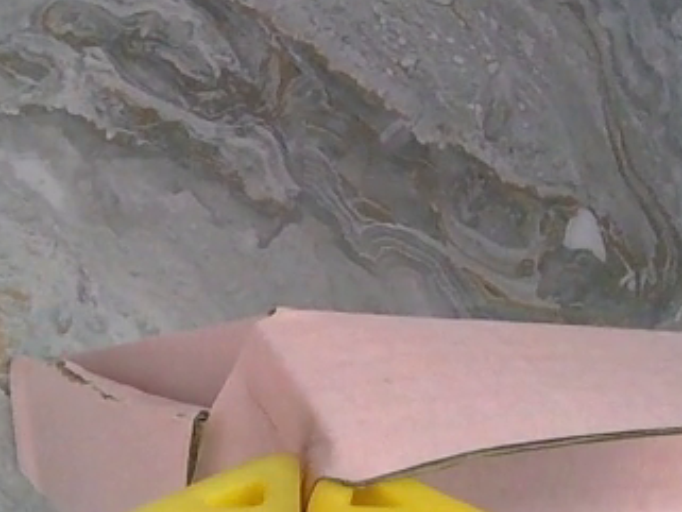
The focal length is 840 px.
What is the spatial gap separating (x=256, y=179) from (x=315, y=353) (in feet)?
0.504

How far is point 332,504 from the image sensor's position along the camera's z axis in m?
0.079

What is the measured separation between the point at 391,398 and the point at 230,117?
0.546 ft

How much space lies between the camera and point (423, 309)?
280mm

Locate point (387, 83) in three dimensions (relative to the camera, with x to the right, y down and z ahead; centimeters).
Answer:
(1.6, -5.9, 28.2)

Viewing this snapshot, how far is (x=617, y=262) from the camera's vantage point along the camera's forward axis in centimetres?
32.9

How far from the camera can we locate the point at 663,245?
0.343 meters

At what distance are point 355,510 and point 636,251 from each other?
282 millimetres

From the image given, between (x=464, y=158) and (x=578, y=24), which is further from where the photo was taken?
(x=578, y=24)

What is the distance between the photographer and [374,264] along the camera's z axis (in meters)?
0.272

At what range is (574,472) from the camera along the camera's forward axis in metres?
0.116

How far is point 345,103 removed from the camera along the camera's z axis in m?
0.272

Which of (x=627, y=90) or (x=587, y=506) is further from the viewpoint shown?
(x=627, y=90)

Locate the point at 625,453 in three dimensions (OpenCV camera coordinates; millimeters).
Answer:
(39, 27, 121)

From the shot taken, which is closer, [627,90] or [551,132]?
[551,132]

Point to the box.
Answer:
(591, 413)

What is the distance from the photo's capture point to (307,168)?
0.860 ft

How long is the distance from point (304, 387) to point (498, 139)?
224mm
